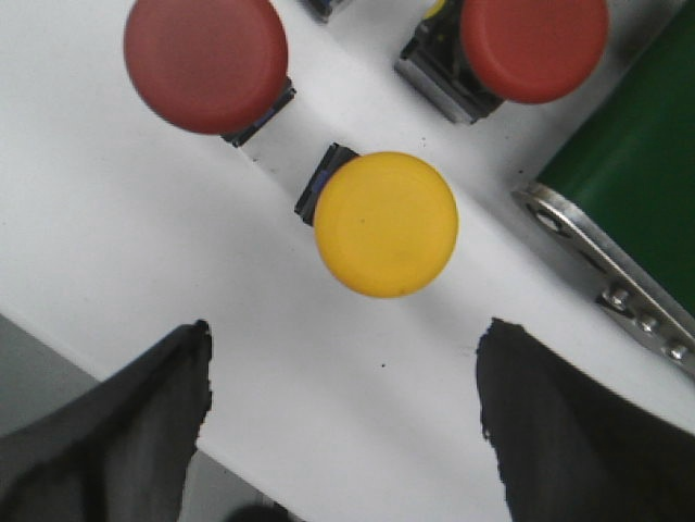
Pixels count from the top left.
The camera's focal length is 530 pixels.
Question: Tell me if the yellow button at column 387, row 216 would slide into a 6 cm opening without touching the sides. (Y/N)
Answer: Y

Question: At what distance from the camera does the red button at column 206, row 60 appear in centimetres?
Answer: approximately 12.6 cm

